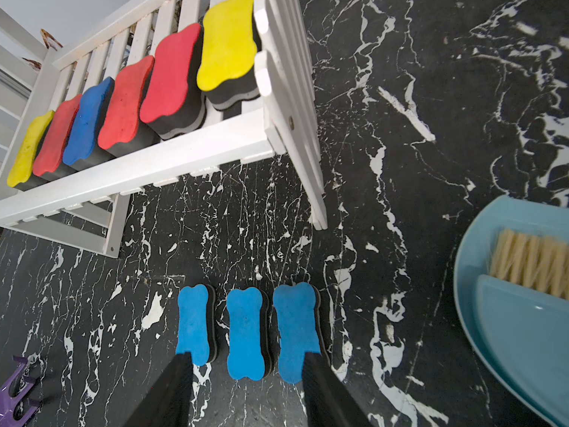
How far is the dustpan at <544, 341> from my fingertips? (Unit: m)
0.183
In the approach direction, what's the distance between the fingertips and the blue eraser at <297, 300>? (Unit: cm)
10.1
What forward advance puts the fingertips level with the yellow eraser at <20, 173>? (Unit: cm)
14.5
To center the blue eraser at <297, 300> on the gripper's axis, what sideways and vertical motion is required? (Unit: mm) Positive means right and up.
(41, -63)
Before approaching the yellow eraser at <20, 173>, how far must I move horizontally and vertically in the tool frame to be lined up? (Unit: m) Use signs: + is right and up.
(-0.196, 0.027)
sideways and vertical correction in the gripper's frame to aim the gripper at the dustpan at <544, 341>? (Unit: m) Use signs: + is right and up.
(0.174, -0.037)
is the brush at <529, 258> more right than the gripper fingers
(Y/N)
Y
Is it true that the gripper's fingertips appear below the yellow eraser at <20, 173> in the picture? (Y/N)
Y
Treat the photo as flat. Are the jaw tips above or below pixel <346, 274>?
below
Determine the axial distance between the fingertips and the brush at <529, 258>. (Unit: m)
0.078
